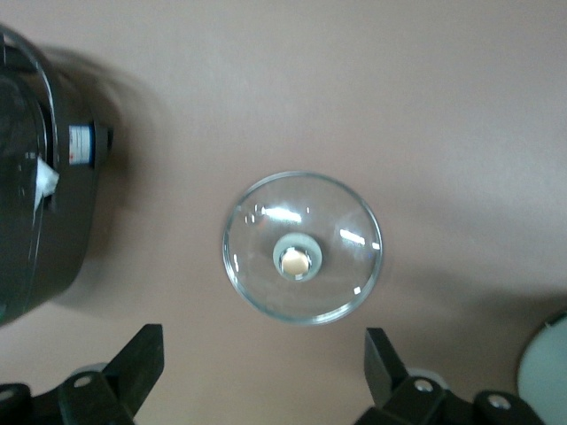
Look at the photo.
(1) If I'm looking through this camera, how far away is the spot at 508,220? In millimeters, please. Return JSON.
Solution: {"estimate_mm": 482}
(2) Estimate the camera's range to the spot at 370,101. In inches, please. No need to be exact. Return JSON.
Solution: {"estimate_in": 19}
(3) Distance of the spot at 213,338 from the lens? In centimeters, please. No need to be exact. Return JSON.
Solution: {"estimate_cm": 58}
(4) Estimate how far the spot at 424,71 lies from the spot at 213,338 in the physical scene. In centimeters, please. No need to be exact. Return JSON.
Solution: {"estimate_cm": 52}
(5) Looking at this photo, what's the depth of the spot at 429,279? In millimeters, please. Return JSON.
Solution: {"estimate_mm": 514}
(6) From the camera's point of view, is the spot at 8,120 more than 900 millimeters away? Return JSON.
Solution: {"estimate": false}
